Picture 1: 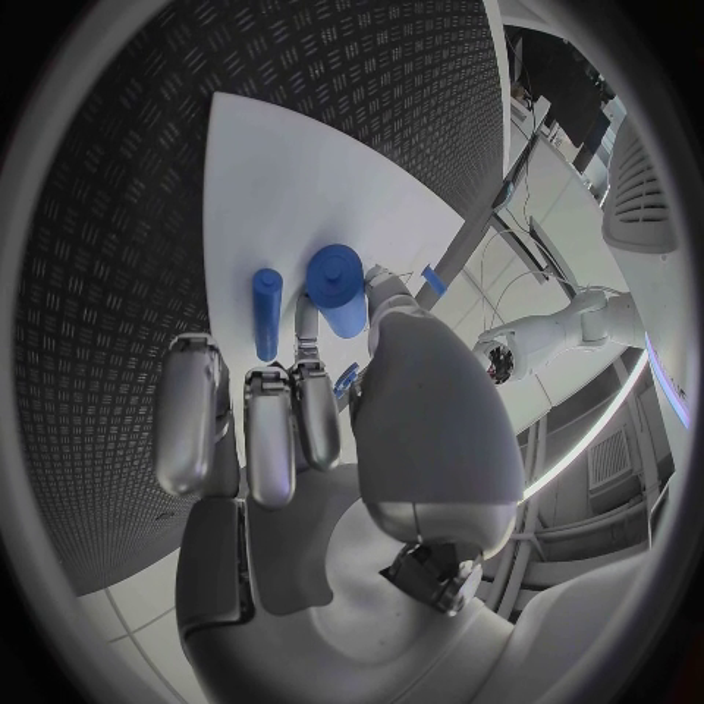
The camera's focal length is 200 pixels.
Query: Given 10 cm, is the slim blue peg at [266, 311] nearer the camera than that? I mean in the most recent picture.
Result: yes
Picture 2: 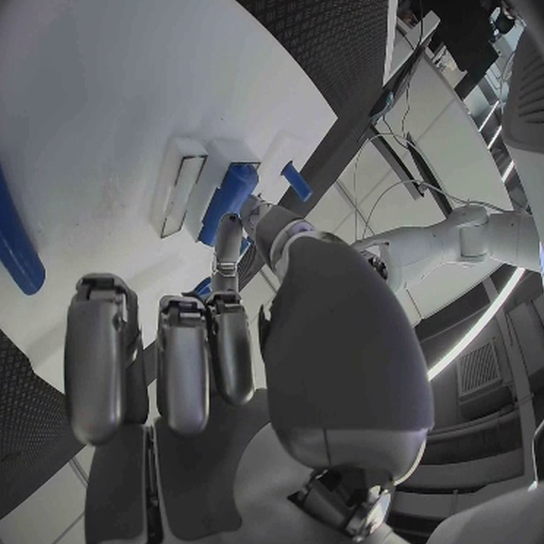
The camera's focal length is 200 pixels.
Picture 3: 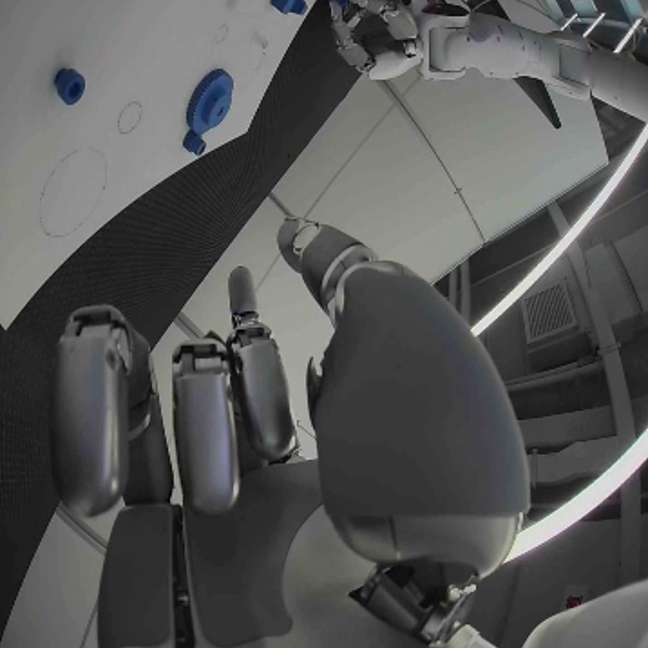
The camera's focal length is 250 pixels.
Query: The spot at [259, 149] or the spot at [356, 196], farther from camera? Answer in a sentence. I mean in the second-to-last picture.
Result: Checking the spot at [259, 149] against the spot at [356, 196], the farther from the camera turns out to be the spot at [356, 196].
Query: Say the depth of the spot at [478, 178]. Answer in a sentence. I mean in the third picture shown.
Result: In camera coordinates, the spot at [478, 178] has a depth of 117.5 cm.
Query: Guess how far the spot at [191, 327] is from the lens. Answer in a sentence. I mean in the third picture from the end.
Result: Looking through the camera, the spot at [191, 327] is about 7.9 cm away.
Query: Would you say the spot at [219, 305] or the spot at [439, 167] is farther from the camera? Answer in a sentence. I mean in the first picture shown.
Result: From the camera's viewpoint, the farther of the spot at [219, 305] and the spot at [439, 167] is the spot at [439, 167].
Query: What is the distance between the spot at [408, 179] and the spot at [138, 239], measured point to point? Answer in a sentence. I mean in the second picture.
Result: A straight line from the spot at [408, 179] to the spot at [138, 239] would be 96.3 cm long.
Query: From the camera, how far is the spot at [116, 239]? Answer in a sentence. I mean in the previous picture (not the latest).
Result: Judging by eye, the spot at [116, 239] is 9.5 cm from the camera.
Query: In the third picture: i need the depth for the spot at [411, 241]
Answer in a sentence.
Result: The distance from the camera to the spot at [411, 241] is 142.6 cm.
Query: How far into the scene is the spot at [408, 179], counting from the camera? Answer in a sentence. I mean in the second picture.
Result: The camera depth at the spot at [408, 179] is 71.6 cm.
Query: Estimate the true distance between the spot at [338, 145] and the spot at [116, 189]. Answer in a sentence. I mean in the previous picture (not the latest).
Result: The direct distance between the spot at [338, 145] and the spot at [116, 189] works out to 51.2 cm.
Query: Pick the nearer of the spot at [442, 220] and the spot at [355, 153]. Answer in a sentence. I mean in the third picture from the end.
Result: Between the spot at [355, 153] and the spot at [442, 220], the nearer to the camera turns out to be the spot at [355, 153].
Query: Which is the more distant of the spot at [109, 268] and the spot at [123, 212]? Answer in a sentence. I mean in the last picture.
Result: Between the spot at [109, 268] and the spot at [123, 212], the greater distance from the camera belongs to the spot at [109, 268].
